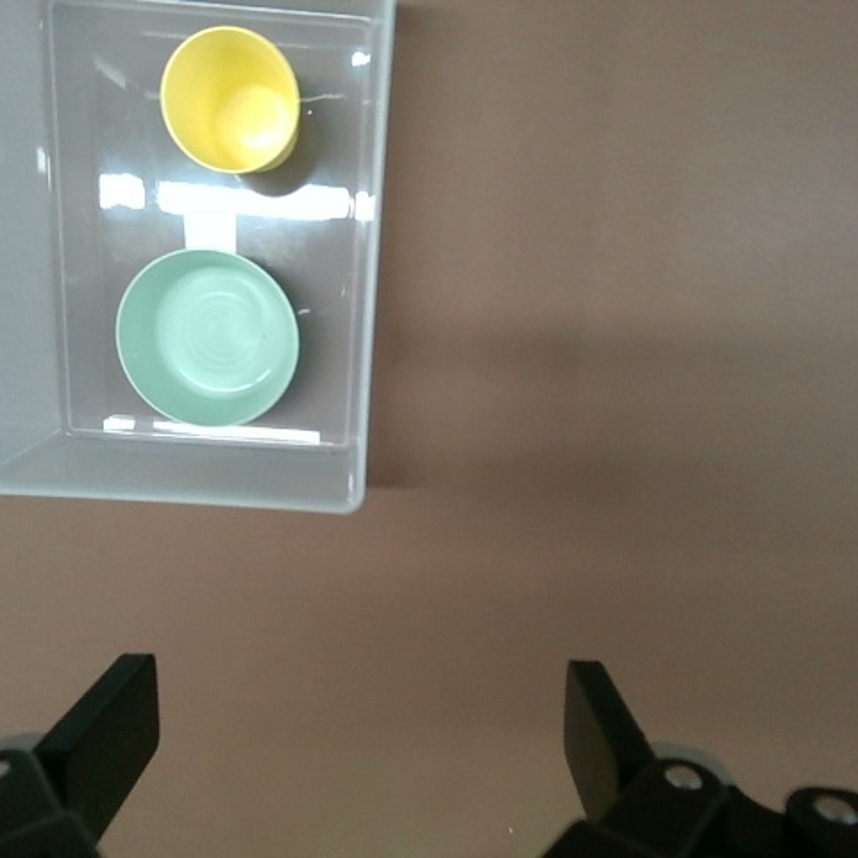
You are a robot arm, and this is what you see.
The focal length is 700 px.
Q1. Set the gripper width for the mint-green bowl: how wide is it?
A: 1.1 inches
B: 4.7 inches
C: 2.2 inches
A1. B

